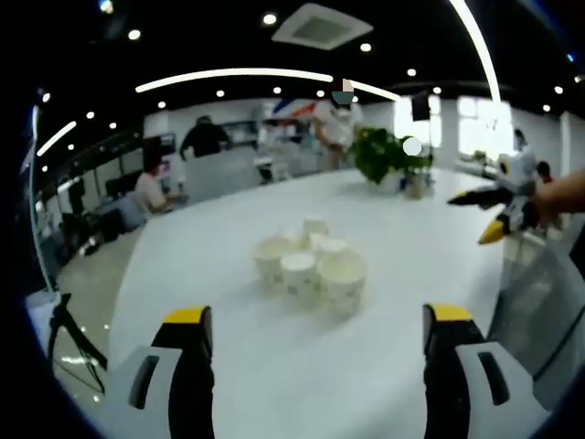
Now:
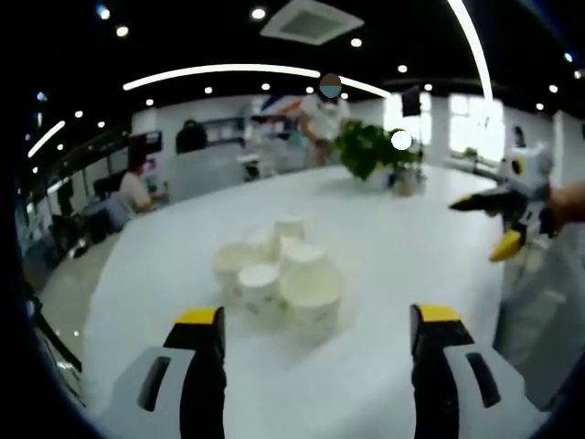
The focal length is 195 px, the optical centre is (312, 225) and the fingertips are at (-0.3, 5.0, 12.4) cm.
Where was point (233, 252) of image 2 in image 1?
[272, 245]
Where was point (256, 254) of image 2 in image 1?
[292, 246]
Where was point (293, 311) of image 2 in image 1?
[326, 290]
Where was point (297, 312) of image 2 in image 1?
[330, 291]
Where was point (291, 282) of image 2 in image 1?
[325, 266]
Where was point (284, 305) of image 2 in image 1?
[318, 287]
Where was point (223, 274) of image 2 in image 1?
[265, 263]
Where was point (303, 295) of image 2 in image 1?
[337, 275]
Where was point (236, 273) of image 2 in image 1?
[278, 260]
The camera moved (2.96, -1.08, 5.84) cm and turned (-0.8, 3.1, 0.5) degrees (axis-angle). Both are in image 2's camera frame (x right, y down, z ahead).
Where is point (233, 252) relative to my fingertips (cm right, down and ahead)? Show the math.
Same point in image 1: (272, 245)
Lens distortion: too large to triangulate
Depth by eye ≈ 27.4 cm
Right of the camera ≈ -11.8 cm
Down from the camera ≈ 4.2 cm
Offset = (right, down, depth) - fingertips = (-11.8, 4.2, 27.4) - (-0.3, 5.0, 12.4) = (-11.5, -0.8, 15.0) cm
If I closed now, would that point be between the fingertips? no
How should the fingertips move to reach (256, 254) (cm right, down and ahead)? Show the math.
Same point in image 1: (292, 246)
Lens distortion: too large to triangulate
Depth by eye ≈ 27.4 cm
Right of the camera ≈ -8.2 cm
Down from the camera ≈ 4.3 cm
Offset = (right, down, depth) - fingertips = (-8.2, 4.3, 27.4) - (-0.3, 5.0, 12.4) = (-7.9, -0.7, 15.0) cm
If I closed now, would that point be between the fingertips? no
